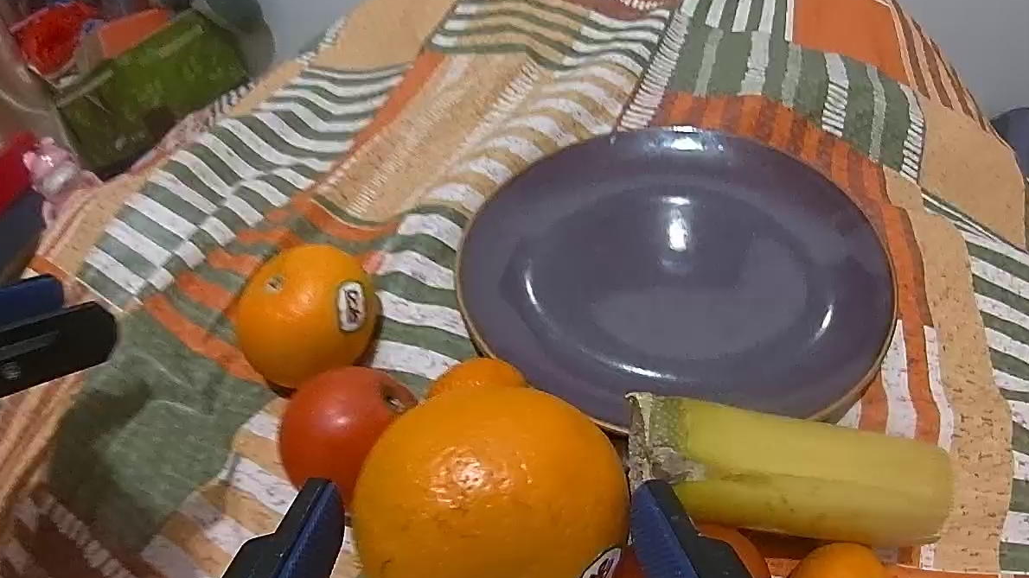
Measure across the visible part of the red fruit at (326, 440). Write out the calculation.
Actual size ≈ 4.5 cm
Endpoints: (296, 486), (374, 369)
Size in pixels = sqrt((374 - 296)^2 + (486 - 369)^2) = 141 px
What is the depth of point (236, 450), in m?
0.20
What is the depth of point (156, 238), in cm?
29.8
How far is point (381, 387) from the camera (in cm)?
16.5
